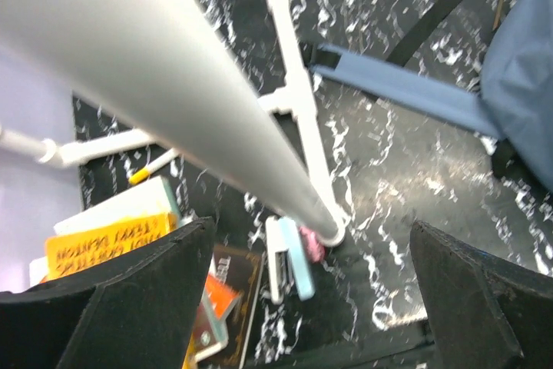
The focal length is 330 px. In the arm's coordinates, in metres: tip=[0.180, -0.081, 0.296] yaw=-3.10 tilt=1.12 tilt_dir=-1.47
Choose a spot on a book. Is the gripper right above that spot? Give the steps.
Book: pixel (78, 250)
Spot straight below the gripper: (339, 253)
Offset right in the picture ≈ -0.258 m
Offset up in the picture ≈ -0.002 m
Picture right, in the arm's axes = (cos(yaw), sin(yaw)) = (cos(-3.10), sin(-3.10)) = (-0.999, -0.042)
Picture up, in the arm's axes = (-sin(yaw), cos(yaw)) = (0.042, -0.999)
Move = offset right × picture right + offset up × picture up = -0.258 × (-0.999, -0.042) + (-0.002) × (0.042, -0.999) = (0.258, 0.013) m
Goal = tip + move = (0.180, -0.081) + (0.258, 0.013) = (0.438, -0.068) m
Distance to move = √(0.258² + 0.013²) = 0.258 m
Lined up (within 0.02 m)? 0.258 ≥ 0.02, so no
